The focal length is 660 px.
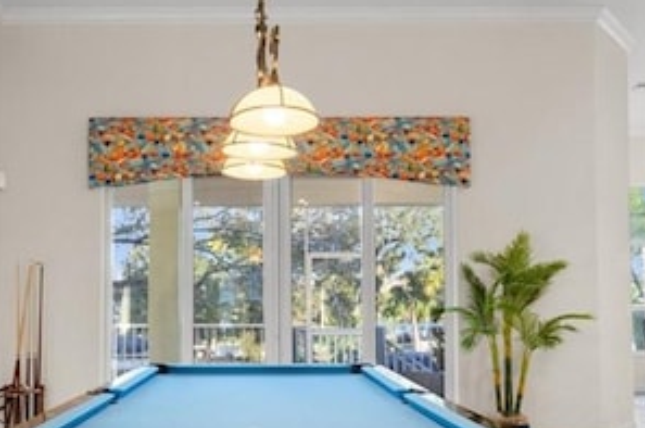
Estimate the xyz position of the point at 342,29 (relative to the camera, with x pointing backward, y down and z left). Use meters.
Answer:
(-5.44, -1.41, -0.13)

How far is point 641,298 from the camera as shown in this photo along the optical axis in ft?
29.6

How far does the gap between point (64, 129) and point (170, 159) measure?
0.88 m

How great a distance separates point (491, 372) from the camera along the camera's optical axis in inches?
204

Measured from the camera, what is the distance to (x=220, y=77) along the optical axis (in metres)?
5.27

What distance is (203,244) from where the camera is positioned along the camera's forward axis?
5239 millimetres

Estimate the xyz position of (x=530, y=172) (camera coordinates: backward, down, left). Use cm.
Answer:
(-544, -29, -161)

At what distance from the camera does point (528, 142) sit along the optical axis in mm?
5469

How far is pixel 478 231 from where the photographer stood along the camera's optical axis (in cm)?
536

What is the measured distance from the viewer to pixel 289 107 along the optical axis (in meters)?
2.40

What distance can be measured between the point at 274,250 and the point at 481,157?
1.78 m

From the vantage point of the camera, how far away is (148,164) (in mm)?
5032

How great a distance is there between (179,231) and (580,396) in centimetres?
340

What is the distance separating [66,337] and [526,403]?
3.62m

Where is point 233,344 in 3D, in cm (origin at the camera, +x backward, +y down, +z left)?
(-513, 105, 72)

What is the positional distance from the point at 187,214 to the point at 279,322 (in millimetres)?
1128

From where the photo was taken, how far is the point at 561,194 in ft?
17.8

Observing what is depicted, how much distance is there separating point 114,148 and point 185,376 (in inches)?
104
